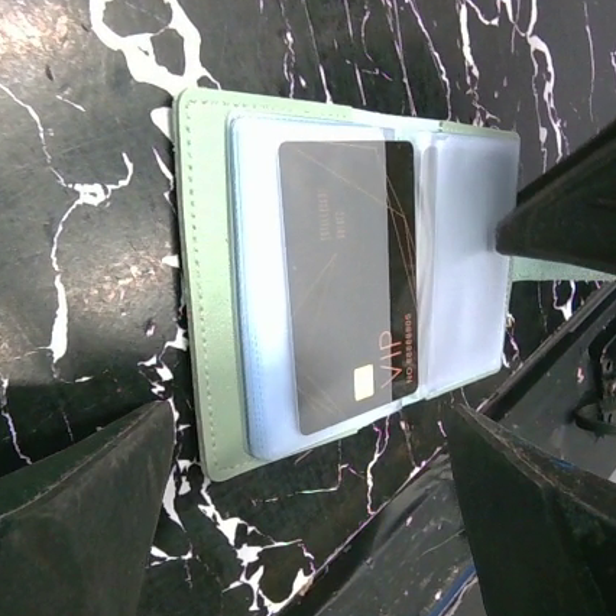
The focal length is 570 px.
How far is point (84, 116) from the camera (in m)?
0.13
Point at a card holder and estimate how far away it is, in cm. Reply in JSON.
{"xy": [460, 275], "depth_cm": 21.6}
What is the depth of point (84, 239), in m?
0.13
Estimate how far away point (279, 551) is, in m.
0.19
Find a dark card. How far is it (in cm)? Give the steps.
Location: (349, 288)
Edge pixels: (345, 142), (359, 412)
Size in the image = sqrt((359 - 345)^2 + (412 - 142)^2) = 270 px
Actual size: about 8.4 cm
Distance = focal length * actual size / size in the image = 570 * 8.4 / 270 = 17.7 cm
